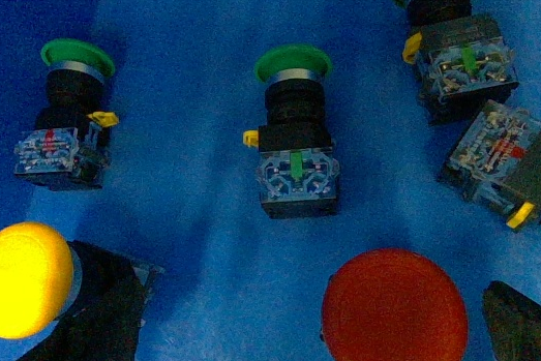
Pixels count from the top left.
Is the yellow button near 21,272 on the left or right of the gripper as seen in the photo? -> Left
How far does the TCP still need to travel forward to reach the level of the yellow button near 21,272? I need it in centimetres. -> ~2.5 centimetres
